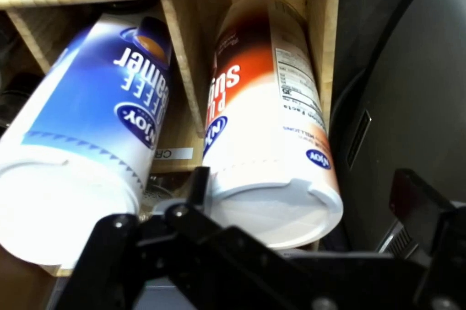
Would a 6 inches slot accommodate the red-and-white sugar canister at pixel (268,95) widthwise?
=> Yes.
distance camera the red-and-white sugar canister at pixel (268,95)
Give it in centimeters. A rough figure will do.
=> I'd say 18 centimeters.
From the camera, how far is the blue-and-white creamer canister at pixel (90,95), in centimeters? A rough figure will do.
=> Somewhere near 18 centimeters.
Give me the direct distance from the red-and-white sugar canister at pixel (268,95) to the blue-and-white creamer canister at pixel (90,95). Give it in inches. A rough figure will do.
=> Straight line: 4 inches.
